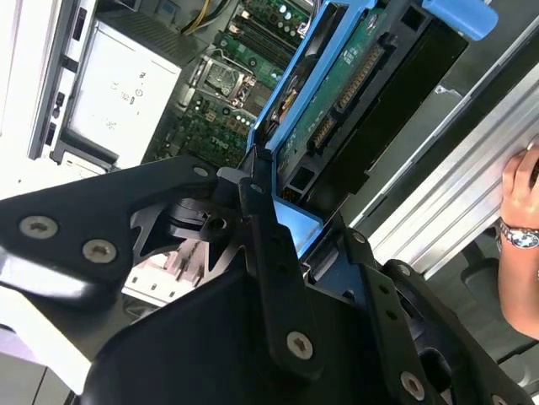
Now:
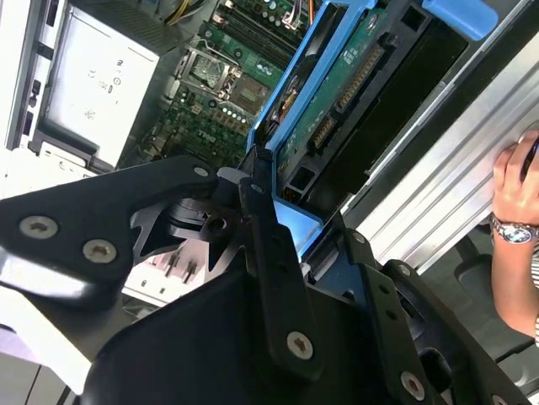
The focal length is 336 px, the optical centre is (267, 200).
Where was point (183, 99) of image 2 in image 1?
[197, 107]
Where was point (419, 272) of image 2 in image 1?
[427, 276]
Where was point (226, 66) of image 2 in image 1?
[241, 74]
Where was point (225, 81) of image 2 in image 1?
[239, 89]
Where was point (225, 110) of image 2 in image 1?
[238, 117]
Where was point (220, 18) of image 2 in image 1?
[236, 29]
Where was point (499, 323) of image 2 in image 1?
[503, 325]
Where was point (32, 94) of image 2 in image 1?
[56, 106]
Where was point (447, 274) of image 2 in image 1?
[450, 276]
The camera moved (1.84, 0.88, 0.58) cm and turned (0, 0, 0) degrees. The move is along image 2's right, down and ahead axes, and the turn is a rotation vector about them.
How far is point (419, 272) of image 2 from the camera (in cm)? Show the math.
In image 1: (427, 276)
Lens distortion: small
With the camera's turn undone = (427, 276) rotated by (0, 0, 0) degrees = (427, 276)
Parallax in x = 427 - 419 = 8 px, too small to triangulate
Estimated depth ≈ 64.3 cm
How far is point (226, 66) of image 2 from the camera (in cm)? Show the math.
In image 1: (241, 74)
Lens distortion: small
With the camera's turn undone = (241, 74) rotated by (0, 0, 0) degrees = (241, 74)
Parallax in x = 241 - 226 = 15 px
Pixels from centre = 241 - 267 = -26 px
Depth = (focal length * move right - pixels from centre * move ahead) / parallax = (336 * 1.84 - (-26) * 0.58) / 15 = (618.24 - (-15.08)) / 15 = 633.32 / 15 = 42.2 cm
